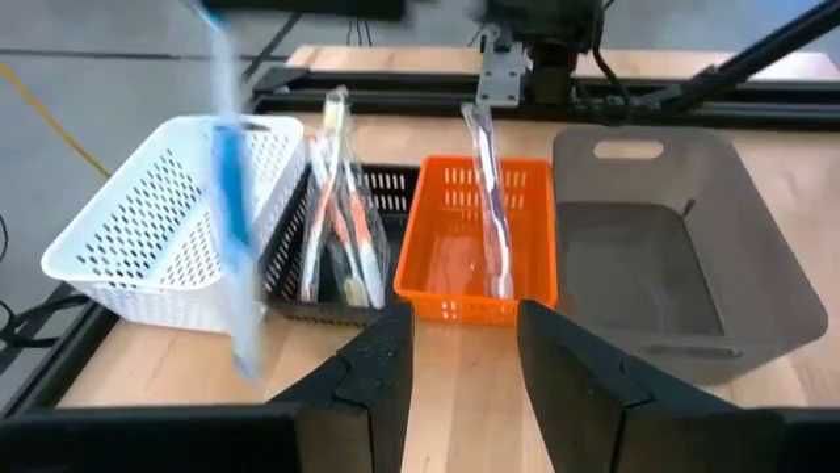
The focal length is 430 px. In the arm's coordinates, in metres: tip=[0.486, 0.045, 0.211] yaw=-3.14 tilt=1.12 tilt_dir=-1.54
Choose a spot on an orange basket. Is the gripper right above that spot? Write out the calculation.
Orange basket: at (452, 256)
Going straight down, the gripper lands: below the image
Gap right in the image: about 0.001 m
Gap up in the image: about 0.194 m
Image right, in the arm's axes = (cos(yaw), sin(yaw)) = (cos(-3.14), sin(-3.14)) = (-1.000, -0.002)
Image up, in the arm's axes = (-sin(yaw), cos(yaw)) = (0.002, -1.000)
Move = gap right * image right + gap up * image up = 0.001 * (-1.000, -0.002) + 0.194 * (0.002, -1.000) = (-0.001, -0.194) m
Target = tip + move = (0.486, 0.045) + (-0.001, -0.194) = (0.485, -0.149) m
Length of the move = sqrt((-0.001)^2 + (-0.194)^2) = 0.194 m
Lined up (within 0.02 m)? 0.194 >= 0.02, so no
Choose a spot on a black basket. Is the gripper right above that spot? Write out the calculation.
Black basket: at (295, 263)
Going straight down, the gripper lands: below the image
Gap right in the image: about -0.134 m
Gap up in the image: about 0.179 m
Image right, in the arm's axes = (cos(yaw), sin(yaw)) = (cos(-3.14), sin(-3.14)) = (-1.000, -0.002)
Image up, in the arm's axes = (-sin(yaw), cos(yaw)) = (0.002, -1.000)
Move = gap right * image right + gap up * image up = -0.134 * (-1.000, -0.002) + 0.179 * (0.002, -1.000) = (0.134, -0.179) m
Target = tip + move = (0.486, 0.045) + (0.134, -0.179) = (0.620, -0.134) m
Length of the move = sqrt(0.134^2 + (-0.179)^2) = 0.224 m
Lined up (within 0.02 m)? 0.224 >= 0.02, so no
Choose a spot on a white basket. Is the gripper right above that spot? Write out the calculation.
White basket: at (172, 216)
Going straight down, the gripper lands: below the image
Gap right in the image: about -0.271 m
Gap up in the image: about 0.244 m
Image right, in the arm's axes = (cos(yaw), sin(yaw)) = (cos(-3.14), sin(-3.14)) = (-1.000, -0.002)
Image up, in the arm's axes = (-sin(yaw), cos(yaw)) = (0.002, -1.000)
Move = gap right * image right + gap up * image up = -0.271 * (-1.000, -0.002) + 0.244 * (0.002, -1.000) = (0.271, -0.243) m
Target = tip + move = (0.486, 0.045) + (0.271, -0.243) = (0.757, -0.198) m
Length of the move = sqrt(0.271^2 + (-0.243)^2) = 0.364 m
Lined up (within 0.02 m)? 0.364 >= 0.02, so no
